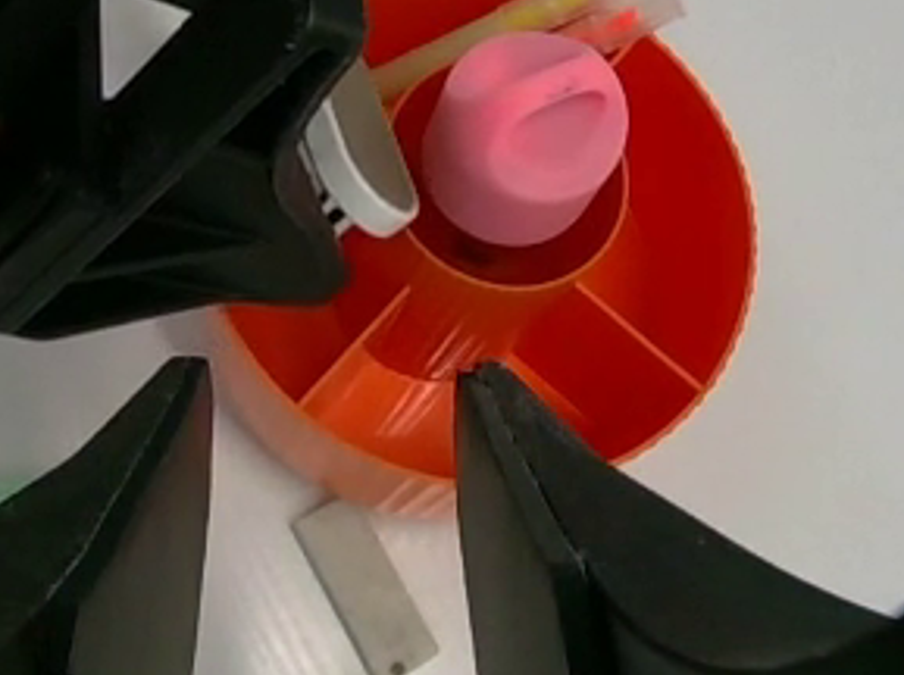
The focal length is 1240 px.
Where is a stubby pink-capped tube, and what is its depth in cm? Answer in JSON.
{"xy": [530, 129], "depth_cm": 26.0}
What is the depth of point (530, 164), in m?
0.262
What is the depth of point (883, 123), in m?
0.457
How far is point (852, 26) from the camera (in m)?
0.471
